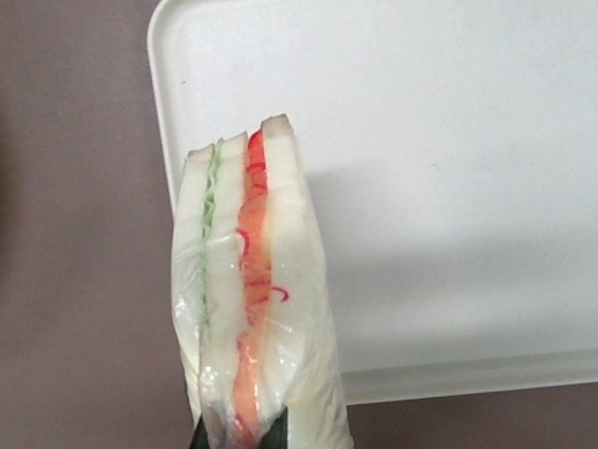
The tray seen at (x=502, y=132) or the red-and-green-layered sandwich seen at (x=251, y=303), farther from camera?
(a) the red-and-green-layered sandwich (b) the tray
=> b
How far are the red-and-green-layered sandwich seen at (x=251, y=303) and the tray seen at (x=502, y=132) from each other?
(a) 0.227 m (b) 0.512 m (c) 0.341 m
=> a
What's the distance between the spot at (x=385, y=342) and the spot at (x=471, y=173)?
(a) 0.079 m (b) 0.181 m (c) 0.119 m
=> c
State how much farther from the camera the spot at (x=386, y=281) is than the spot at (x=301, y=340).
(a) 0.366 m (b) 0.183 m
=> b
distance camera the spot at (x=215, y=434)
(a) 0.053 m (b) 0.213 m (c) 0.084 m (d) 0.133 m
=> d
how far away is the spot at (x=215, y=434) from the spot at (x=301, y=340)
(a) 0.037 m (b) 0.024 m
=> a
